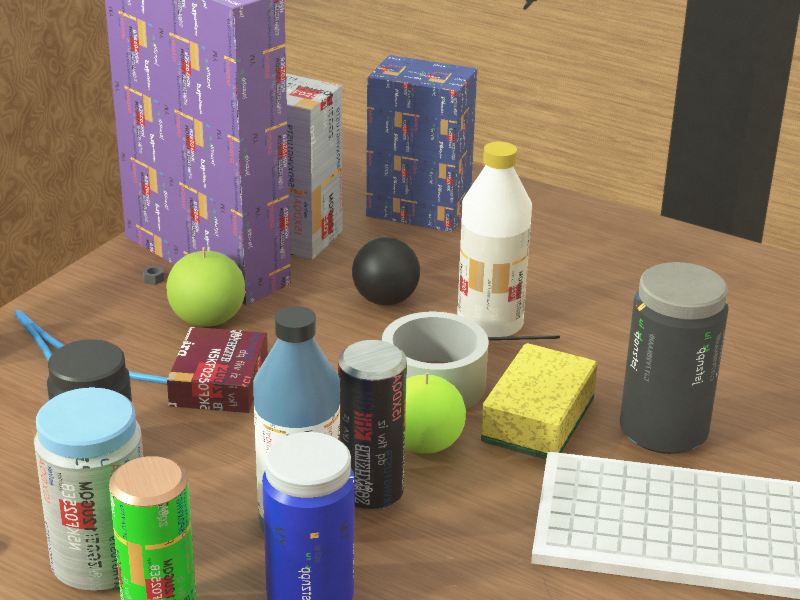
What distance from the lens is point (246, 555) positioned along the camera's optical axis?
1150 millimetres

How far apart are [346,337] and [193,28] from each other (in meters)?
0.319

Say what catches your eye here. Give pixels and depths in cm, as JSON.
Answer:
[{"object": "ball", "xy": [386, 271], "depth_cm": 142.4}, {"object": "bottle", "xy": [495, 245], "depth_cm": 136.8}]

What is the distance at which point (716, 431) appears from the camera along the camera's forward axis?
1299 mm

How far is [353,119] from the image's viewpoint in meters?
4.000

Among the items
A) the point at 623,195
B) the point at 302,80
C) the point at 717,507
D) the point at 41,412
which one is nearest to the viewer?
the point at 41,412

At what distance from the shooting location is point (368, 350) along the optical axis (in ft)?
3.788

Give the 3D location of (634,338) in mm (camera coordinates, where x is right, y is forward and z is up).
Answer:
(194, 1236, -32)

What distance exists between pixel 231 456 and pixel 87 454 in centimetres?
22.7

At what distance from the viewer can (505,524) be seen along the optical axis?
46.75 inches

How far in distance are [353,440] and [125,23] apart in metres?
0.511

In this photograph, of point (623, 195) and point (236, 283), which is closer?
point (236, 283)

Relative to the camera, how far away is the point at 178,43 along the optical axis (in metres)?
1.379

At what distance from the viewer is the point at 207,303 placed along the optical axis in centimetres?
138.8

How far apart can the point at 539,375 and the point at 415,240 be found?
32.9cm

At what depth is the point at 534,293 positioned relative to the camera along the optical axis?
1492 millimetres

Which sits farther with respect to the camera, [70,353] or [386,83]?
[386,83]

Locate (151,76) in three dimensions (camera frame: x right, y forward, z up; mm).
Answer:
(-238, 1430, 214)
